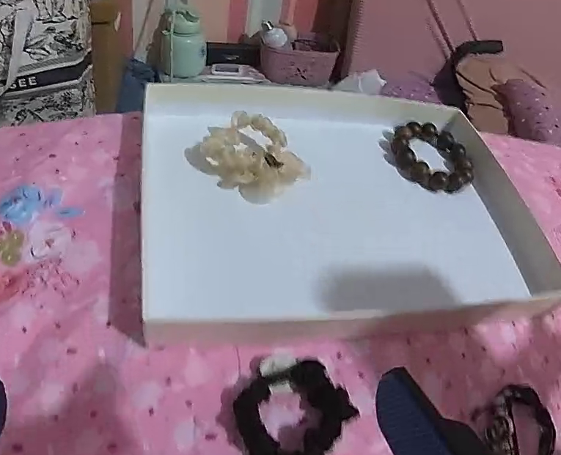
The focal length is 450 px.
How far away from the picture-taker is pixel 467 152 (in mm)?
437

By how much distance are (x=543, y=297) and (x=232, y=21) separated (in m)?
1.01

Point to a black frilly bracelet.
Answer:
(291,426)

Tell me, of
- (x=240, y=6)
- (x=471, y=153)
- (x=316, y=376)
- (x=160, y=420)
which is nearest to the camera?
(x=160, y=420)

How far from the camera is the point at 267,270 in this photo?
11.83 inches

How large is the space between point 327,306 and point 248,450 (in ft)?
0.36

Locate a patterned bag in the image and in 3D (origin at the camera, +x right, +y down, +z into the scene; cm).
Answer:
[31,53], at (-36.7, -27.7, 58.2)

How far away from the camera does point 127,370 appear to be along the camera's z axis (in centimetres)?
23.2

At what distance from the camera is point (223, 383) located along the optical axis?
0.24 metres

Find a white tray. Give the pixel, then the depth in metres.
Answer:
[350,320], 0.254 metres

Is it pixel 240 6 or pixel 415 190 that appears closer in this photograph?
pixel 415 190

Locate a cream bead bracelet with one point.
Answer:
[247,154]

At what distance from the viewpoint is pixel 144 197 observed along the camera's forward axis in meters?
0.28

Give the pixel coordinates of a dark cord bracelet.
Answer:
(514,426)

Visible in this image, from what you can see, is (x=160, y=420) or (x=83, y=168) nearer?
(x=160, y=420)

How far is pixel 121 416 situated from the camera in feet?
0.70

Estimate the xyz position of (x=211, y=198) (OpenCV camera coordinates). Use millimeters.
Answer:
(-51, -22, 334)

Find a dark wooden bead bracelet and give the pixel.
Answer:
[433, 157]

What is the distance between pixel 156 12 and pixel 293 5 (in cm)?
35.1

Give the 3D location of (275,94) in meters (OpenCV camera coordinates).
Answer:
(-0.002, -0.121, 0.402)

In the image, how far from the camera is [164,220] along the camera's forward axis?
310 mm

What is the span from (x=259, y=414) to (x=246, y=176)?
0.600 ft

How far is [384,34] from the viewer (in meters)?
1.03
